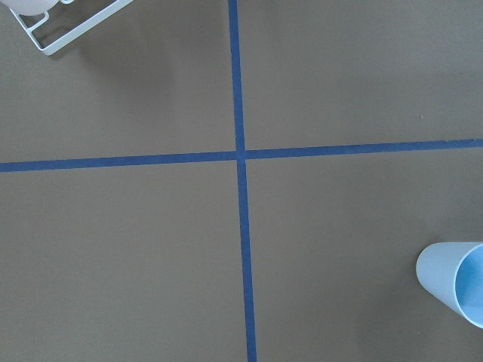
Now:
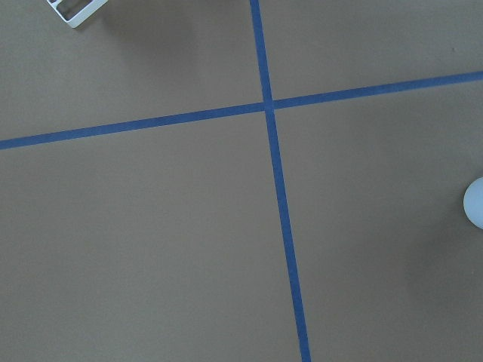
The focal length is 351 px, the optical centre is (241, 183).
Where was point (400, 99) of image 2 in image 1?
[366, 161]
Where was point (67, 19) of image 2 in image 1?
[42, 47]
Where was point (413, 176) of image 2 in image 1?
[372, 236]
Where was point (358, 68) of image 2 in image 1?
[329, 127]
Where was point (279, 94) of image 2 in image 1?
[252, 145]
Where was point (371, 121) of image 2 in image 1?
[338, 180]
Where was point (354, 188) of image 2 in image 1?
[316, 244]
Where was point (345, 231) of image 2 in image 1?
[304, 285]
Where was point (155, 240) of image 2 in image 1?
[115, 281]
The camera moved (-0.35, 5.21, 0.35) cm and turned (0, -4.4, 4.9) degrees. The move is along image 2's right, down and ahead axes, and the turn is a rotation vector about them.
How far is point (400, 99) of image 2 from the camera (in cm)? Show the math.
Same point in image 1: (366, 161)
Lens distortion: small
Without the rotation = (366, 161) rotated by (0, 4.4, -4.9) degrees = (395, 148)
Parallax in y = 148 - 99 = 49 px
Pixels from centre = 148 - 183 = -35 px
Depth = (focal length * move down - pixels from centre * move ahead) / parallax = (351 * 5.21 - (-35) * 0.35) / 49 = (1828.71 - (-12.25)) / 49 = 1840.96 / 49 = 37.6 cm
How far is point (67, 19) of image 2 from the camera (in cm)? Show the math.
Same point in image 1: (42, 47)
Lens distortion: small
Without the rotation = (42, 47) rotated by (0, 4.4, -4.9) degrees = (66, 68)
Parallax in y = 68 - 19 = 49 px
Pixels from centre = 68 - 183 = -115 px
Depth = (focal length * move down - pixels from centre * move ahead) / parallax = (351 * 5.21 - (-115) * 0.35) / 49 = (1828.71 - (-40.25)) / 49 = 1868.96 / 49 = 38.1 cm
